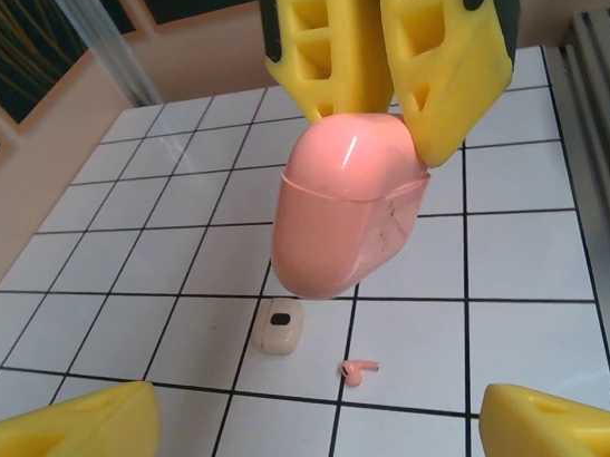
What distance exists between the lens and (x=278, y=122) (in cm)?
65.1

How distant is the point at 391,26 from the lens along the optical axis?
110mm

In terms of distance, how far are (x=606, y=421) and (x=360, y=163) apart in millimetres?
62

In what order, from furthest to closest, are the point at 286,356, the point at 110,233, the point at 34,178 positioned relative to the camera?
1. the point at 34,178
2. the point at 110,233
3. the point at 286,356

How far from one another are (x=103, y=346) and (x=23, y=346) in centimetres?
11.5

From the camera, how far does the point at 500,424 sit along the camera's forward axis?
0.267 ft

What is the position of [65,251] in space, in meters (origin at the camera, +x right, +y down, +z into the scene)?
(-0.327, 0.031, 0.602)

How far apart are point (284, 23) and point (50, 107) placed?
2.294ft

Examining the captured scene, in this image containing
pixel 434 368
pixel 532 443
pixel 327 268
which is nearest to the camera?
pixel 532 443

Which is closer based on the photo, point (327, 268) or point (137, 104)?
point (327, 268)

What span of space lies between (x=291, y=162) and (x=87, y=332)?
0.483 m

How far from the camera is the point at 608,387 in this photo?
11.98 inches

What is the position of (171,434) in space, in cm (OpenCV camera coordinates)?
(-11.8, 18.2, 38.2)

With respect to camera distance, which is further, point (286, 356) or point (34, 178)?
point (34, 178)

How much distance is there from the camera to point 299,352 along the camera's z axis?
397 mm

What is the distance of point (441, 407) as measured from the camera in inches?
12.99

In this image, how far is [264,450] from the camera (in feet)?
1.143

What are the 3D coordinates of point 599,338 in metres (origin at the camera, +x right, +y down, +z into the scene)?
(0.225, 0.084, 0.327)

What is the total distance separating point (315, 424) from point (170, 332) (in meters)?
0.189

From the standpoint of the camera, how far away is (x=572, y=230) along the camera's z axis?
393 mm

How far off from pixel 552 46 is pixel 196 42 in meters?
0.561

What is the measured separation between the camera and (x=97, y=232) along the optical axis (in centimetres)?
60.9

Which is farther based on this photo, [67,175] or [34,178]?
[67,175]
